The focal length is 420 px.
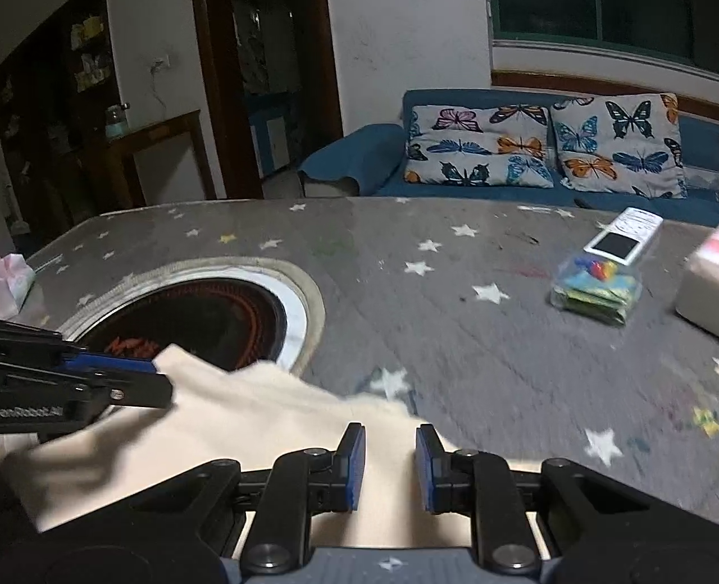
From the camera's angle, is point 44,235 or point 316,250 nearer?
point 316,250

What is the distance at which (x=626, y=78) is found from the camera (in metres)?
1.772

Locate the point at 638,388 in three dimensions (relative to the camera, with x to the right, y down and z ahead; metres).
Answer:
(0.167, 0.055, 0.205)

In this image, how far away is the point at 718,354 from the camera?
212mm

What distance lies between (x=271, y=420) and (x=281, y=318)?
0.437 feet

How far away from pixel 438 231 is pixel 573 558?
39.4 centimetres

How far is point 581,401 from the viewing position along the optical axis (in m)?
0.206

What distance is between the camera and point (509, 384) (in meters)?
0.228

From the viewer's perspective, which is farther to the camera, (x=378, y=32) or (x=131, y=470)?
(x=378, y=32)

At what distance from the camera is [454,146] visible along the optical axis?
1.650 meters

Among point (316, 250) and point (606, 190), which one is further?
point (606, 190)

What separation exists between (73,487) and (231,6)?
9.357 feet

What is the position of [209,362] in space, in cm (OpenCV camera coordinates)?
(-11.1, 5.0, 29.0)

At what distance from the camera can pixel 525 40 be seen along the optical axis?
1.964m

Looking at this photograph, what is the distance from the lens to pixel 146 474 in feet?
0.617

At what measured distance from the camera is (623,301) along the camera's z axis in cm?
25.2

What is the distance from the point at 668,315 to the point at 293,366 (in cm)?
28.4

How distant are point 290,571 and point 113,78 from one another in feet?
10.884

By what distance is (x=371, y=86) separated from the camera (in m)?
1.955

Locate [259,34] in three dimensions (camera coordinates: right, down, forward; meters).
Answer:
(-1.000, -2.504, 3.411)

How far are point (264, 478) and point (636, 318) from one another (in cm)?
28.9

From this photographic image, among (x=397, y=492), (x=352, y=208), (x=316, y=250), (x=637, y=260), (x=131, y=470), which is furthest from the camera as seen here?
(x=352, y=208)

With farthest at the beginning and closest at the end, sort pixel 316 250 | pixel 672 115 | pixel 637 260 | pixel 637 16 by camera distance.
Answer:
1. pixel 637 16
2. pixel 672 115
3. pixel 316 250
4. pixel 637 260
